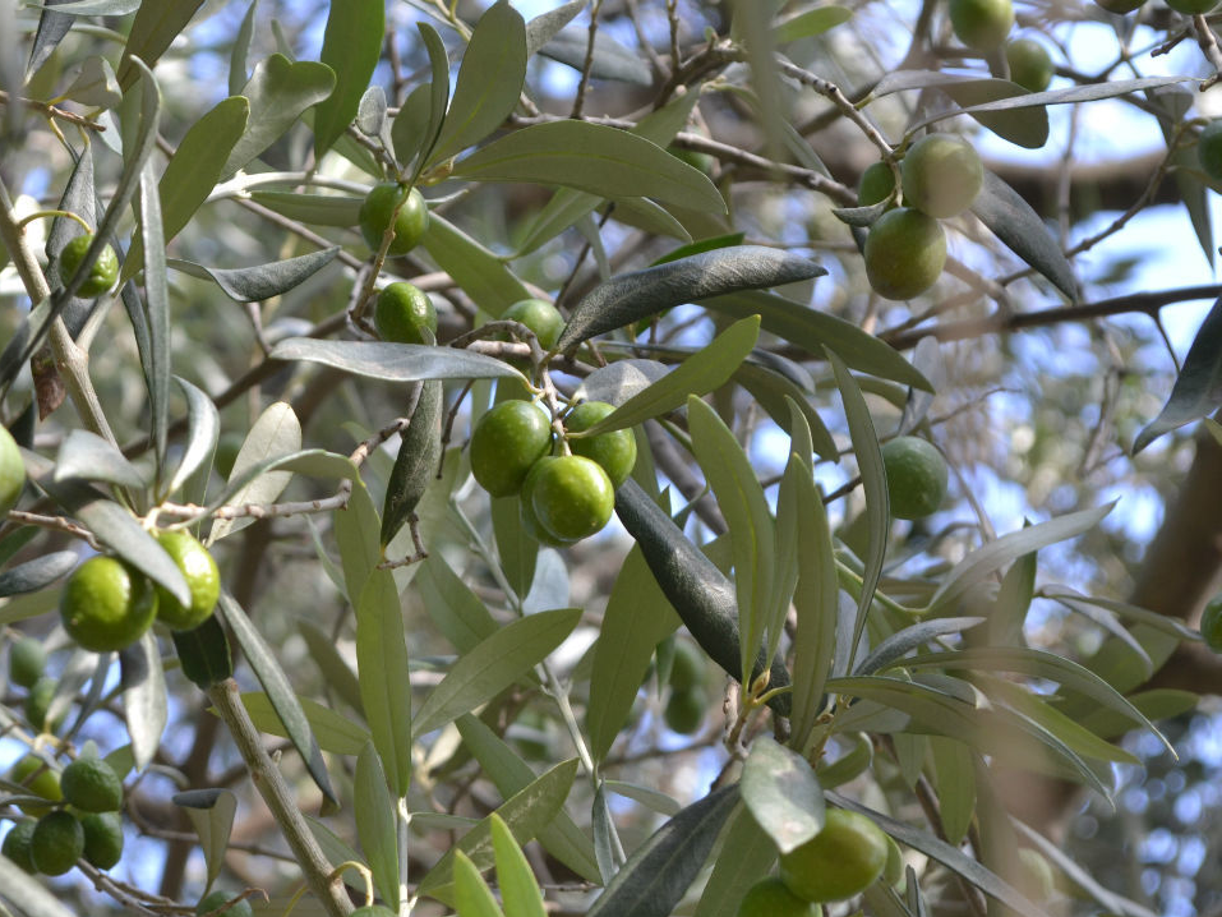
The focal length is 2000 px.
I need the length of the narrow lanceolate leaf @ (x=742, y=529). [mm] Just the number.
52
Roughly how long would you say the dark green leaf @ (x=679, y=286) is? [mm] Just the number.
52
